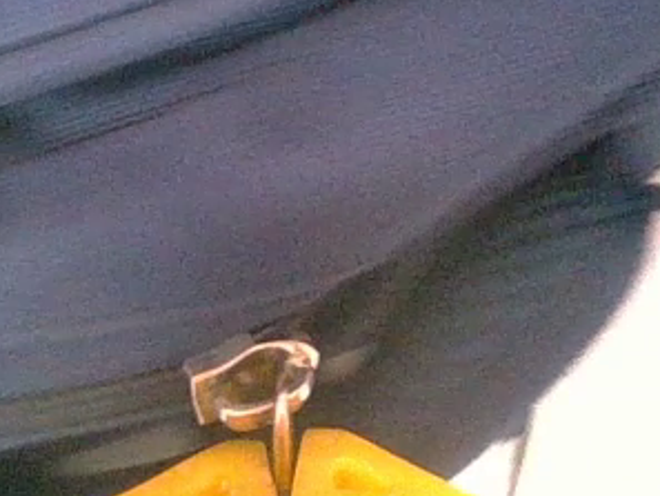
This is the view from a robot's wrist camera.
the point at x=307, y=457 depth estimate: 0.09 m
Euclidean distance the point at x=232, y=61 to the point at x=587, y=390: 0.08 m
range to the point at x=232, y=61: 0.13 m
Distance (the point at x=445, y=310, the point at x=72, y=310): 0.06 m
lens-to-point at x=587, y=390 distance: 0.15 m
